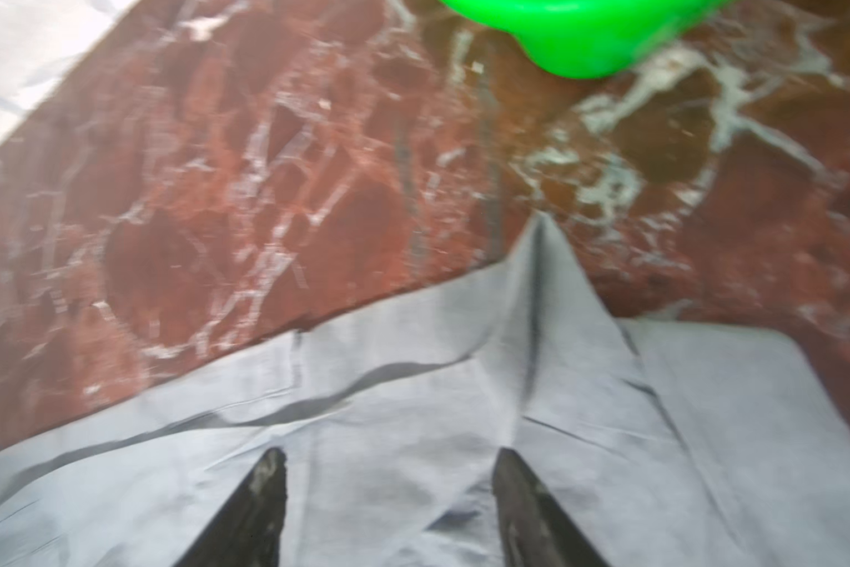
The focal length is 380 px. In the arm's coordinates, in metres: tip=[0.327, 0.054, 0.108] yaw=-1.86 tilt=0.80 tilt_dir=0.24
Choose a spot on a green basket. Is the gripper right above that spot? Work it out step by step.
Green basket: at (589, 14)
Where the gripper would land: (471, 405)
Offset right in the image ≈ 0.057 m
Offset up in the image ≈ 0.106 m
Image right, in the arm's axes = (cos(yaw), sin(yaw)) = (cos(-1.86), sin(-1.86)) = (-0.285, -0.958)
Image up, in the arm's axes = (-sin(yaw), cos(yaw)) = (0.958, -0.285)
Move = offset right × image right + offset up × image up = 0.057 × (-0.285, -0.958) + 0.106 × (0.958, -0.285) = (0.085, -0.085) m
Goal = tip + move = (0.327, 0.054) + (0.085, -0.085) = (0.412, -0.031) m
Distance to move = √(0.085² + (-0.085)²) = 0.120 m
Lined up (within 0.02 m)? 0.120 ≥ 0.02, so no
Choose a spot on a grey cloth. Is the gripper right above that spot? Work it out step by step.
Grey cloth: at (678, 430)
Where the gripper would land: (471, 405)
Offset right in the image ≈ 0.077 m
Offset up in the image ≈ -0.001 m
Image right, in the arm's axes = (cos(yaw), sin(yaw)) = (cos(-1.86), sin(-1.86)) = (-0.285, -0.958)
Image up, in the arm's axes = (-sin(yaw), cos(yaw)) = (0.958, -0.285)
Move = offset right × image right + offset up × image up = 0.077 × (-0.285, -0.958) + (-0.001) × (0.958, -0.285) = (-0.023, -0.073) m
Goal = tip + move = (0.327, 0.054) + (-0.023, -0.073) = (0.304, -0.019) m
Distance to move = √((-0.023)² + (-0.073)²) = 0.077 m
Lined up (within 0.02 m)? 0.077 ≥ 0.02, so no
